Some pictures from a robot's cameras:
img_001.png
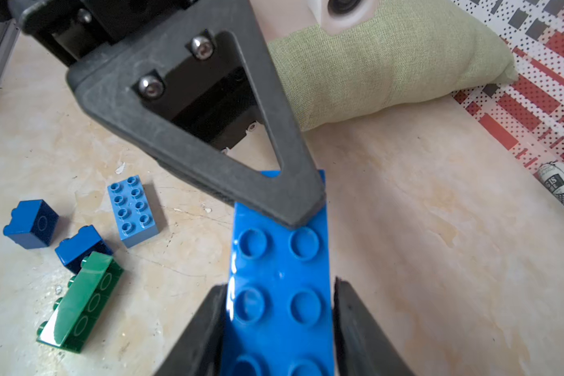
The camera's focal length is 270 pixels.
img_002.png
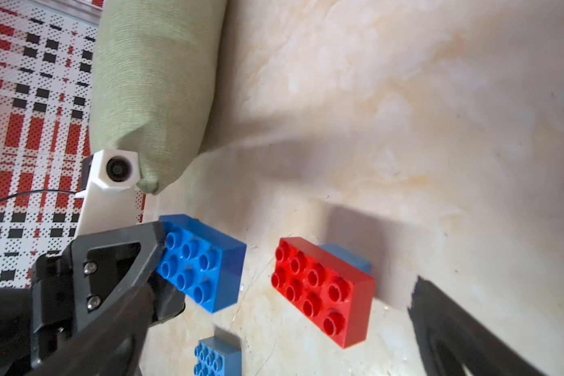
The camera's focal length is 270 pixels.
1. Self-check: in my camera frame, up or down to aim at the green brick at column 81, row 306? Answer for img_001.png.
down
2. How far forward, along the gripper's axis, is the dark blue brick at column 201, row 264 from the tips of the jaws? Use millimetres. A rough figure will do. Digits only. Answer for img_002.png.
41
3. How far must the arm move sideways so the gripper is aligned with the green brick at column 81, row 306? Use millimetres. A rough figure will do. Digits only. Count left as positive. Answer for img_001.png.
155
